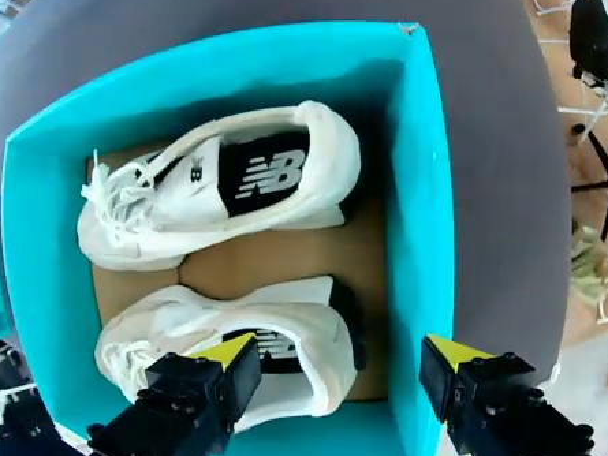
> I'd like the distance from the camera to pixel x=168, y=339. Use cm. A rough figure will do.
17
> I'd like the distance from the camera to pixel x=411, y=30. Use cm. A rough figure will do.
12
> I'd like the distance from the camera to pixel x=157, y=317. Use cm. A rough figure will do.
20
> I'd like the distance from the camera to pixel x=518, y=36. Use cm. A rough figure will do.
23
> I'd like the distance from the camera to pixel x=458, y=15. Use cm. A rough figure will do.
24
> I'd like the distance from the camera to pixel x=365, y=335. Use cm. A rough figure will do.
26
